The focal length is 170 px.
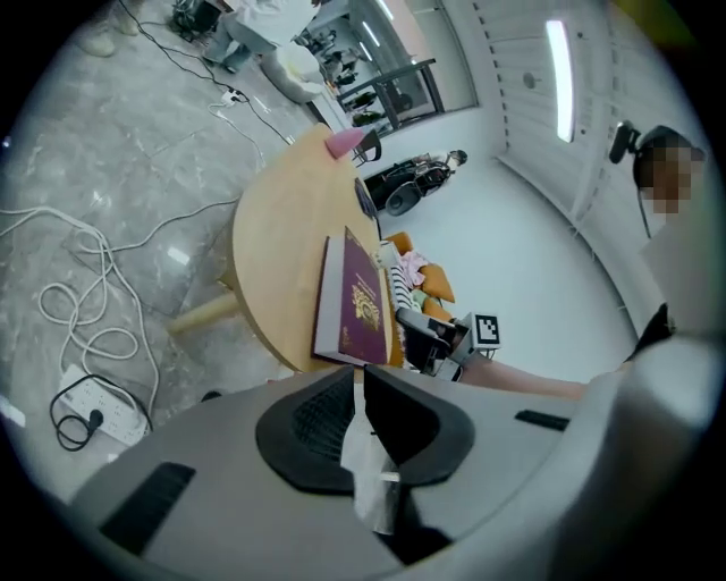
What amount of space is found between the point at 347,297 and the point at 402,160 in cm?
322.9

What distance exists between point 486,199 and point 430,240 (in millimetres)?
1170

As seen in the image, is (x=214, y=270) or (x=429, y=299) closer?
(x=214, y=270)

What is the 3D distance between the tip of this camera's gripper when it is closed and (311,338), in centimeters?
11.6

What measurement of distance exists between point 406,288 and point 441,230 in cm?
135.1

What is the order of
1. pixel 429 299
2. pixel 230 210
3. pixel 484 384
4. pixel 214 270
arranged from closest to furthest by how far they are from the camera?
pixel 484 384 → pixel 214 270 → pixel 230 210 → pixel 429 299

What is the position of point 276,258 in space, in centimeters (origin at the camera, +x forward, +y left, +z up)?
(18.9, 9.8, 3.4)

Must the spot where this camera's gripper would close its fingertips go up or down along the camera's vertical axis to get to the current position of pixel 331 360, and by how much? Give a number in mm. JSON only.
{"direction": "down", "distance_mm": 43}

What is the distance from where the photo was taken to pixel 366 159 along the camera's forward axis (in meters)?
2.09

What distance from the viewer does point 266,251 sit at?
0.18 meters

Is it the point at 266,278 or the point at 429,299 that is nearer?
the point at 266,278

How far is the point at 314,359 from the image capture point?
0.20 metres

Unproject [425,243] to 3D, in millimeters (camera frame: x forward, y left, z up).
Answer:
(2273, -920, 615)

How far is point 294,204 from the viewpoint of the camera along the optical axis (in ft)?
0.81

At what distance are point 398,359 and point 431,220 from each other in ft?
7.13

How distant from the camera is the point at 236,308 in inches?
8.77

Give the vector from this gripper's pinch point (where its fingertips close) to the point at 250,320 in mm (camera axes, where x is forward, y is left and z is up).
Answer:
(34, 111, 22)

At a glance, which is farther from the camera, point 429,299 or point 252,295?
point 429,299

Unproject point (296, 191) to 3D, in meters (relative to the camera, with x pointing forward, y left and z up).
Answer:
(0.264, 0.108, 0.165)

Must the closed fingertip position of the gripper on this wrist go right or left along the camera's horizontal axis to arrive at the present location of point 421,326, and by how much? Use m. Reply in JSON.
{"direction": "right", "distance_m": 0.086}

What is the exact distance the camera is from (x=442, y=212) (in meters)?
2.39

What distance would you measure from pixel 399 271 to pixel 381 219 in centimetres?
184.9

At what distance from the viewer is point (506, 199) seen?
1930 mm

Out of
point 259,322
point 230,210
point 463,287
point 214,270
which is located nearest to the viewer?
point 259,322

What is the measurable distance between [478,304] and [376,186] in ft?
7.47

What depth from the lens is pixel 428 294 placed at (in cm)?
154.0

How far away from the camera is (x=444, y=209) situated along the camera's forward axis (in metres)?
2.41
